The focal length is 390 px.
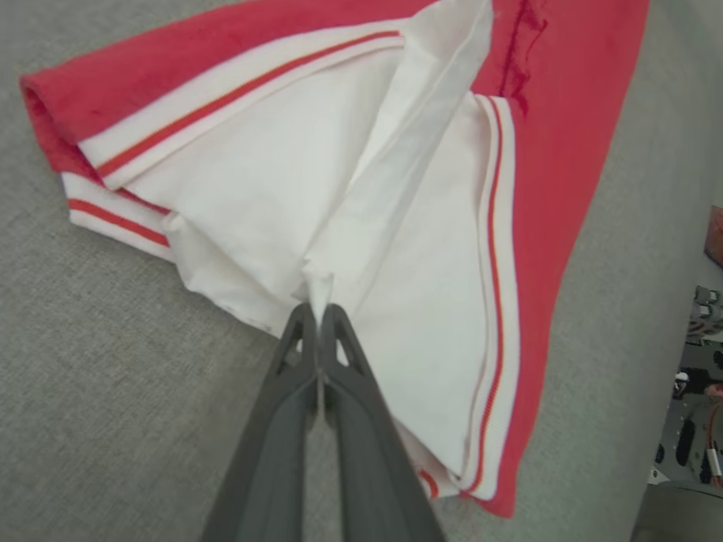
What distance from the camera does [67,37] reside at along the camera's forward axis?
0.149 meters

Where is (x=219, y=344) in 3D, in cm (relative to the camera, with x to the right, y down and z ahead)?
(-4.9, 2.5, 12.9)

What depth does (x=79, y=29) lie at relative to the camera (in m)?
0.152

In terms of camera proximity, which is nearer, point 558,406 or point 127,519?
point 127,519

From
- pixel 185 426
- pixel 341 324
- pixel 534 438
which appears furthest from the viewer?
pixel 534 438

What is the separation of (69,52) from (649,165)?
345mm

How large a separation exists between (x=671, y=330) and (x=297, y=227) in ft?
0.794

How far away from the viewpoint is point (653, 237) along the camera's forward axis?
0.260 m

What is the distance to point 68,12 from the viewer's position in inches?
6.02

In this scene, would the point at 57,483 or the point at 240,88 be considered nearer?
the point at 57,483

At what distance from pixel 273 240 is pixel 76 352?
7.2 centimetres

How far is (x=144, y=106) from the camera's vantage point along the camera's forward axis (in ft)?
0.387

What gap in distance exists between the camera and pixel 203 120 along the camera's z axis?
0.127 metres

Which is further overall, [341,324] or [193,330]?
[193,330]

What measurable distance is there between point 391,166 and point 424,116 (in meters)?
0.023

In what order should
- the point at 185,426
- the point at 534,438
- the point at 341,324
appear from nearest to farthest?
the point at 341,324, the point at 185,426, the point at 534,438

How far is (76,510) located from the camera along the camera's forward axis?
9.9 centimetres

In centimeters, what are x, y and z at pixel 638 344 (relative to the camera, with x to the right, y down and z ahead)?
(15.6, 4.1, 22.4)

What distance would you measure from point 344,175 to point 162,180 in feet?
0.199

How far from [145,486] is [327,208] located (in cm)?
10.5

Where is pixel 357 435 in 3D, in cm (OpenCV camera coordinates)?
(-0.1, 2.9, 6.7)

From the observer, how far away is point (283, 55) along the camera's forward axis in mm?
142

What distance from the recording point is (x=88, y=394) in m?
0.109
